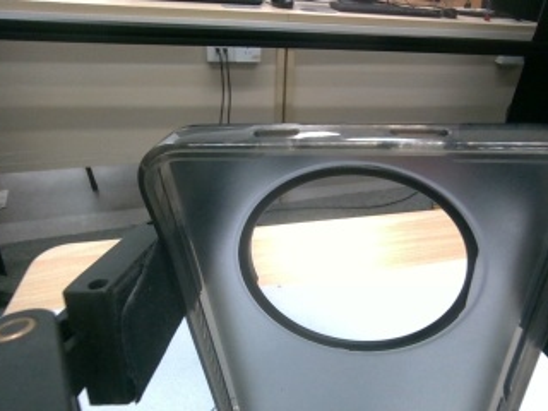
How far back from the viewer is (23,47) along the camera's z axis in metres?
1.086

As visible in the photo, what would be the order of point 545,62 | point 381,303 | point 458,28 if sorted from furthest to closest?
point 458,28
point 545,62
point 381,303

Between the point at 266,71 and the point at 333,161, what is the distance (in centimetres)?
127.7

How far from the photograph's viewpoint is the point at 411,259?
319mm

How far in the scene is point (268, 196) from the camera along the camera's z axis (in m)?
0.070

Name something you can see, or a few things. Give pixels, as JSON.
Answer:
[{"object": "translucent smoky phone case", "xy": [375, 283]}]

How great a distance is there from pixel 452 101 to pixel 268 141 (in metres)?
1.685

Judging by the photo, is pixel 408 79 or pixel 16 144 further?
pixel 408 79

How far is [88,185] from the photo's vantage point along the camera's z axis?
175.7 centimetres

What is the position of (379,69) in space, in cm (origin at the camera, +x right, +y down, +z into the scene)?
(39.6, -51.1, 135.8)

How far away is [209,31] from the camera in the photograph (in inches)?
32.31

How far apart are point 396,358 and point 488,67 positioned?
1.737 meters

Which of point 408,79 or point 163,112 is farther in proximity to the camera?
point 408,79

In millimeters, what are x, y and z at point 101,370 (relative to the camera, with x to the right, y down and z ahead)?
(-30, 29, 67)

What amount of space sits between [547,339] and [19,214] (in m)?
1.821

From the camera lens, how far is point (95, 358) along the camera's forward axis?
0.066m

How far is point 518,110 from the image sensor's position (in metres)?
1.152

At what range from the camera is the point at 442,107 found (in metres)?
1.508
